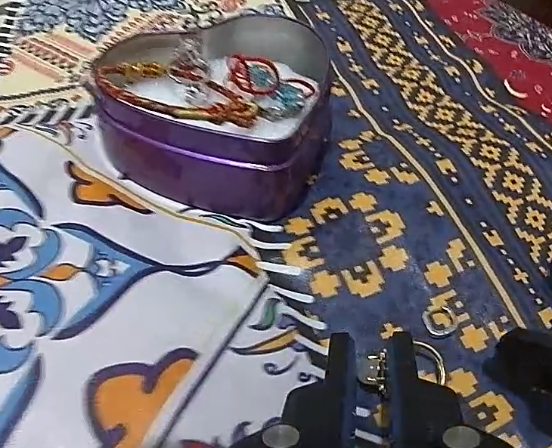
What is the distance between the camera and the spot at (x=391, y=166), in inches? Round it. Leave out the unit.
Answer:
7
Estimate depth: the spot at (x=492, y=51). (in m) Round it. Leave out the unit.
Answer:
0.25
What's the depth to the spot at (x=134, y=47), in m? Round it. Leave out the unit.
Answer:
0.19
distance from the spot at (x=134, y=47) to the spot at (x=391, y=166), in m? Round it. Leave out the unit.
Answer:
0.12
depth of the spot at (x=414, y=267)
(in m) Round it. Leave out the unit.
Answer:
0.15
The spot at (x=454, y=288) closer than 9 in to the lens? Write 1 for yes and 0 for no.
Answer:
1
